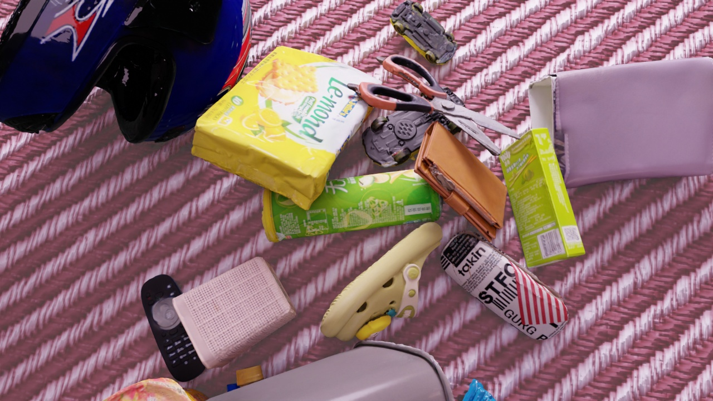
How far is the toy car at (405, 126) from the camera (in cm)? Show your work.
Opposite edges: (364, 151), (464, 104)
Physical size across the line of sight ~ 14.6 cm
Size in pixels = sqrt((464 - 364)**2 + (151 - 104)**2) = 110 px
Focal length ~ 510 px
Distance from the camera = focal length * physical size / size in pixels = 510 * 14.6 / 110 = 67.7 cm
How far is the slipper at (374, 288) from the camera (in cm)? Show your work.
Opposite edges: (323, 334), (442, 234)
Physical size across the line of sight ~ 18.5 cm
Size in pixels = sqrt((442 - 323)**2 + (334 - 234)**2) = 155 px
Distance from the camera = focal length * physical size / size in pixels = 510 * 18.5 / 155 = 60.9 cm
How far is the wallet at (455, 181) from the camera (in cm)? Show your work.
Opposite edges: (422, 141), (502, 220)
Physical size across the line of sight ~ 13.6 cm
Size in pixels = sqrt((502 - 422)**2 + (220 - 141)**2) = 112 px
Distance from the camera = focal length * physical size / size in pixels = 510 * 13.6 / 112 = 61.9 cm
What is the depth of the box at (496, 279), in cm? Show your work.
Opposite edges: (447, 242), (561, 330)
Physical size across the line of sight ~ 17.6 cm
Size in pixels = sqrt((561 - 447)**2 + (330 - 242)**2) = 144 px
Distance from the camera = focal length * physical size / size in pixels = 510 * 17.6 / 144 = 62.3 cm
